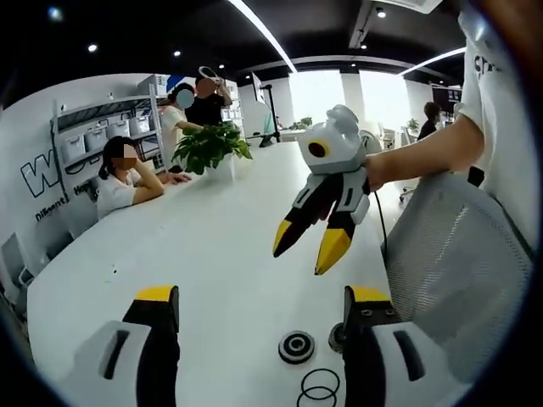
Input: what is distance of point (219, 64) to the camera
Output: The depth is 351.1 cm.
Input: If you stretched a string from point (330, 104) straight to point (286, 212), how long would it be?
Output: I'd say 549.1 cm.
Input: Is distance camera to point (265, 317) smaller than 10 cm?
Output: no
